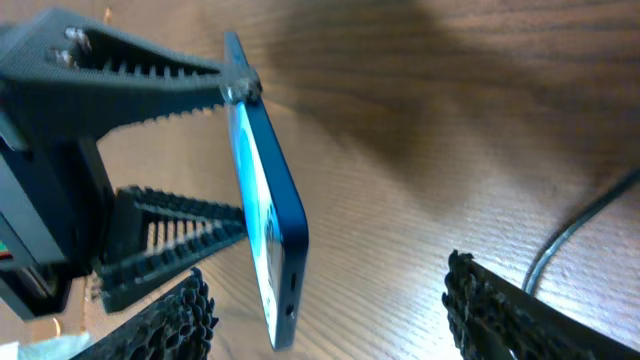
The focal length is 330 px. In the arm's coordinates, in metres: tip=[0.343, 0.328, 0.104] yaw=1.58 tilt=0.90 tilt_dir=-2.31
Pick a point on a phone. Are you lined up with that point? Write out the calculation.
Phone: pixel (274, 210)
Spot straight below the gripper: (316, 297)
Gap right in the picture ≈ 0.001 m
Gap up in the picture ≈ 0.024 m
Picture right, in the arm's axes = (cos(yaw), sin(yaw)) = (cos(1.58), sin(1.58)) = (-0.009, 1.000)
Picture up, in the arm's axes = (-sin(yaw), cos(yaw)) = (-1.000, -0.009)
Move = gap right × picture right + gap up × picture up = 0.001 × (-0.009, 1.000) + 0.024 × (-1.000, -0.009) = (-0.024, 0.001) m
Target = tip + move = (0.343, 0.328) + (-0.024, 0.001) = (0.319, 0.329) m
Distance to move = √((-0.024)² + 0.001²) = 0.024 m
Lined up (within 0.02 m)? 0.024 ≥ 0.02, so no
